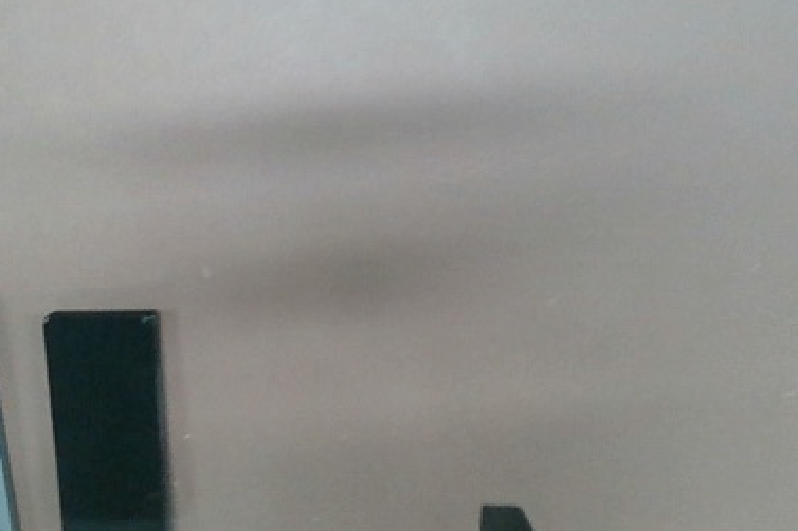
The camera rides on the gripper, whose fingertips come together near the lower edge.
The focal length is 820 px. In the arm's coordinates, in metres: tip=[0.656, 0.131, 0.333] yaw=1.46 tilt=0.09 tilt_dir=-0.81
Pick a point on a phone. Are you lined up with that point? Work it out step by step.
Phone: at (106, 426)
Spot straight below the gripper: (311, 220)
Offset right in the picture: about -0.131 m
Offset up in the picture: about -0.133 m
Picture right, in the arm's axes = (cos(yaw), sin(yaw)) = (cos(1.46), sin(1.46)) = (0.111, 0.994)
Picture up, in the arm's axes = (-sin(yaw), cos(yaw)) = (-0.994, 0.111)
Move = offset right * picture right + offset up * picture up = -0.131 * (0.111, 0.994) + (-0.133) * (-0.994, 0.111) = (0.118, -0.145) m
New position = tip + move = (0.656, 0.131) + (0.118, -0.145) = (0.774, -0.014) m
Distance to move = sqrt(0.118^2 + (-0.145)^2) = 0.187 m
Lined up (within 0.02 m)? 0.187 >= 0.02, so no
